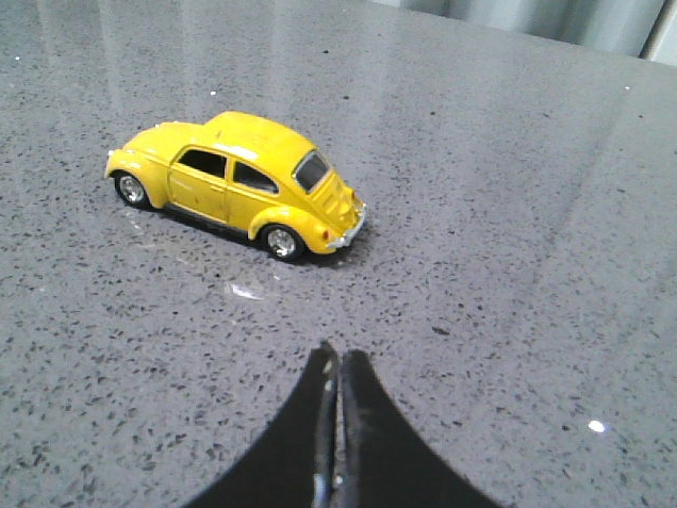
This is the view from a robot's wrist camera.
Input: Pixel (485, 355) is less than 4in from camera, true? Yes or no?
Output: no
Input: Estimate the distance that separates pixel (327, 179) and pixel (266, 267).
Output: about 1.7in
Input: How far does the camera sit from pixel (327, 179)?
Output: about 8.2in
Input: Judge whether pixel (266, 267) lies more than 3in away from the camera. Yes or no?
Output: yes
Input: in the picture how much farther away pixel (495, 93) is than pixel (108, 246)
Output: about 8.0in
